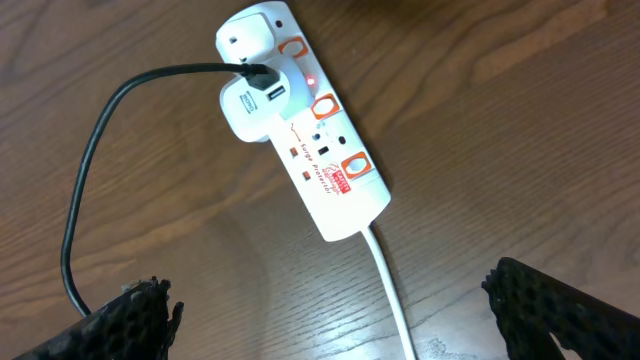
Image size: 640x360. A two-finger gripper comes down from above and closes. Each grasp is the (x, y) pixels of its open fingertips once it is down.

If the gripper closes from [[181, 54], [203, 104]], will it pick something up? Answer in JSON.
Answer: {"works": true}

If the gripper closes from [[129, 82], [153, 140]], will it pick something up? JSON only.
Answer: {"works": false, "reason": "off_balance"}

